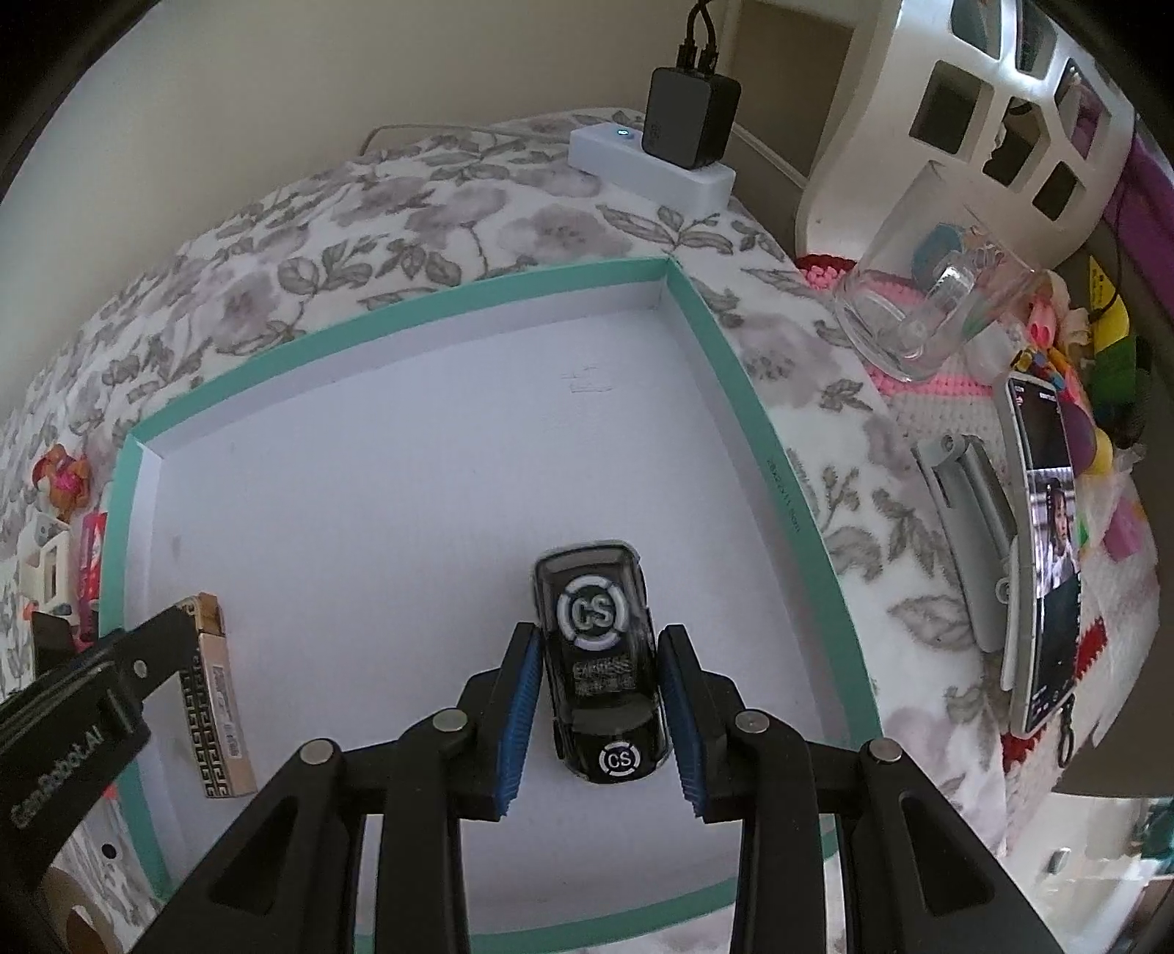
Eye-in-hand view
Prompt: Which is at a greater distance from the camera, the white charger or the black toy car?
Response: The white charger.

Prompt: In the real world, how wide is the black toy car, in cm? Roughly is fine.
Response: Roughly 3 cm.

